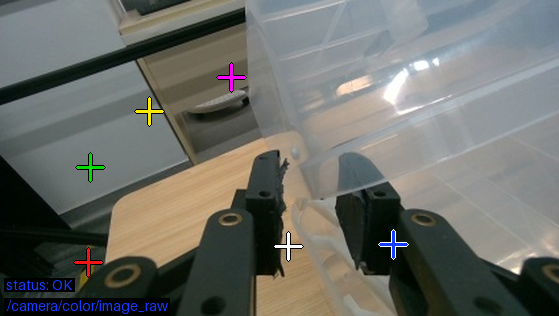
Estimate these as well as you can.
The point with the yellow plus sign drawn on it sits 1.31 m from the camera.
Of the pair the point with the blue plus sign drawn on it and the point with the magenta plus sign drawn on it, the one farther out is the point with the magenta plus sign drawn on it.
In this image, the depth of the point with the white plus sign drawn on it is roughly 0.33 m.
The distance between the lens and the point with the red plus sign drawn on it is 1.19 m.
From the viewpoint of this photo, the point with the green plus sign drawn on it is 1.33 m away.
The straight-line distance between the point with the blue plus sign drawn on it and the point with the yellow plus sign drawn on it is 1.40 m.
